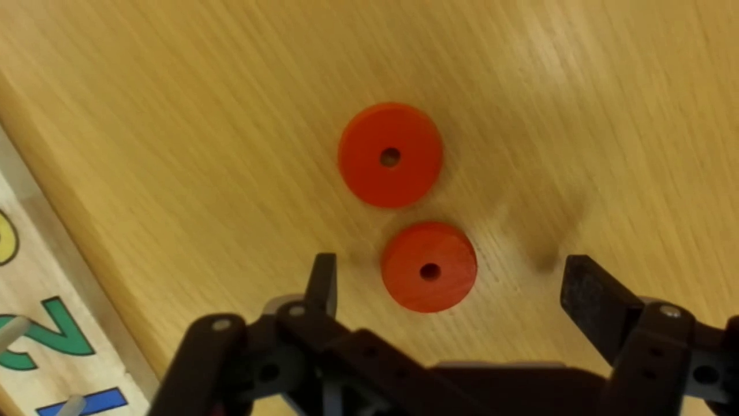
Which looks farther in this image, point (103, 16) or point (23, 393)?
point (23, 393)

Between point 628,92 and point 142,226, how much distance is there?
0.591ft

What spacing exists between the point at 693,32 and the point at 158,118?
0.588 feet

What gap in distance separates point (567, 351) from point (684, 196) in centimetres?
7.7

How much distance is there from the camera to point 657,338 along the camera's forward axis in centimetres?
9.7

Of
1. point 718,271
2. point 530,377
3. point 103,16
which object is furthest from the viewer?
point 718,271

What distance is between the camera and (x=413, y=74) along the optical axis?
0.465 ft

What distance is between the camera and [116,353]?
171 millimetres

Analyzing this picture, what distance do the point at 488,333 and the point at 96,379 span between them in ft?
0.536

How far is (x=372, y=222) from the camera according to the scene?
16.0 centimetres

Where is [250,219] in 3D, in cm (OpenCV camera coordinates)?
(-4.5, 0.3, 15.9)

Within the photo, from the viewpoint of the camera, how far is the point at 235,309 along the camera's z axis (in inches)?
6.82

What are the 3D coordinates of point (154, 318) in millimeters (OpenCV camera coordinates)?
(-89, 44, 174)

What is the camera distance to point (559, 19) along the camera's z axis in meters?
0.135

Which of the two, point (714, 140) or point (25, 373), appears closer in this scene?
point (714, 140)

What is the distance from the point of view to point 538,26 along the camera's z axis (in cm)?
13.6

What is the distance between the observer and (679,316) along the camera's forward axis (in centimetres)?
11.4

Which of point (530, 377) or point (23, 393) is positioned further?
point (23, 393)

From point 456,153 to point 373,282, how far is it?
0.060 metres

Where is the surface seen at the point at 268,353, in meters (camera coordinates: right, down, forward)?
(-0.027, 0.037, 0.111)

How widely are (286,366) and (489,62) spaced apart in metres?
0.113

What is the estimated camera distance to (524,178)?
0.154m

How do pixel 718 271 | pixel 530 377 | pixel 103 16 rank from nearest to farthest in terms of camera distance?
1. pixel 530 377
2. pixel 103 16
3. pixel 718 271
